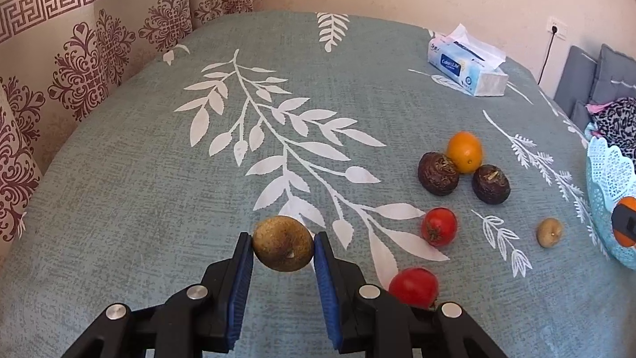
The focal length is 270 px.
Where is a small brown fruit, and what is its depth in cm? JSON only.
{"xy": [282, 243], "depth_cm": 11.0}
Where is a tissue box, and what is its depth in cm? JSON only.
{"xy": [450, 56], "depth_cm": 34.5}
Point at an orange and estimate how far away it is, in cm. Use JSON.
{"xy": [464, 148], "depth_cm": 19.8}
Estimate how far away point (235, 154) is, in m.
0.230
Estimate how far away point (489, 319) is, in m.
0.119
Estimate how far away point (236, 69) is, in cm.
33.5
